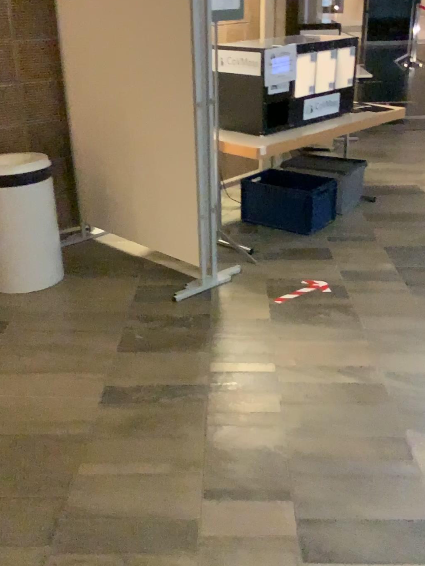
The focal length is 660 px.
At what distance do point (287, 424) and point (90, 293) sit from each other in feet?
5.34

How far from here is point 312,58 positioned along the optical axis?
4389 millimetres

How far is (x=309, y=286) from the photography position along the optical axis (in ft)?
12.3

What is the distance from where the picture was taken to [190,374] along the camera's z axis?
2976 mm

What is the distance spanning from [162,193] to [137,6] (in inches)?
39.7

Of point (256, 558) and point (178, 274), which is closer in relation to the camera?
point (256, 558)

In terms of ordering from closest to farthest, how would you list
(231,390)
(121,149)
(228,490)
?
(228,490)
(231,390)
(121,149)

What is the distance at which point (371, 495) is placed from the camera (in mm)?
2226

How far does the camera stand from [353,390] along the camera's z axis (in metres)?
2.81

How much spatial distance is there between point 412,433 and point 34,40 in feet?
10.5

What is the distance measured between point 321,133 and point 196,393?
230 cm

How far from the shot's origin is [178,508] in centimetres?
220

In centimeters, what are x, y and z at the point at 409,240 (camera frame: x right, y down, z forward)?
(132, -29, 443)

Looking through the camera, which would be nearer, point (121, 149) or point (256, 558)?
point (256, 558)

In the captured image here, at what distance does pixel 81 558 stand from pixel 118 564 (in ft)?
0.39

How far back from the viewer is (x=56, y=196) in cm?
452

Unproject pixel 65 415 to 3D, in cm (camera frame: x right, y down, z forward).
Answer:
(-60, 54, 270)

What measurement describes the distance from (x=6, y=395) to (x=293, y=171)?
2.84 m

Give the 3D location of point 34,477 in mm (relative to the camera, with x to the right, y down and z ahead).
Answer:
(-628, 686, 2353)

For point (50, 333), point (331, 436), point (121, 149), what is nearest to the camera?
point (331, 436)

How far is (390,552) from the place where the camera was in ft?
6.59

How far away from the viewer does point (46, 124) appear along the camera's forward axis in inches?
170
